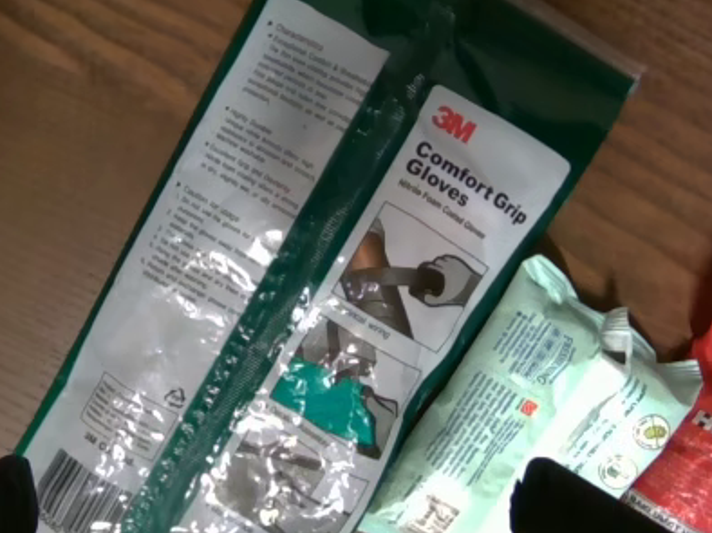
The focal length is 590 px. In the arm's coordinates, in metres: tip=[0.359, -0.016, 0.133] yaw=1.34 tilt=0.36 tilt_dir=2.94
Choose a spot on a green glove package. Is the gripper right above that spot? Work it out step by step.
Green glove package: at (400, 125)
Going straight down, the gripper lands at: (270, 339)
Error right in the image ≈ 0.046 m
Error up in the image ≈ 0.080 m
Image right, in the arm's axes = (cos(yaw), sin(yaw)) = (cos(1.34), sin(1.34)) = (0.229, 0.973)
Image up, in the arm's axes = (-sin(yaw), cos(yaw)) = (-0.973, 0.229)
Move = error right · image right + error up · image up = 0.046 · (0.229, 0.973) + 0.080 · (-0.973, 0.229) = (-0.067, 0.063) m
New position = tip + move = (0.359, -0.016) + (-0.067, 0.063) = (0.292, 0.047) m
Length of the move = √((-0.067)² + 0.063²) = 0.092 m
Lined up (within 0.02 m)? 0.092 ≥ 0.02, so no
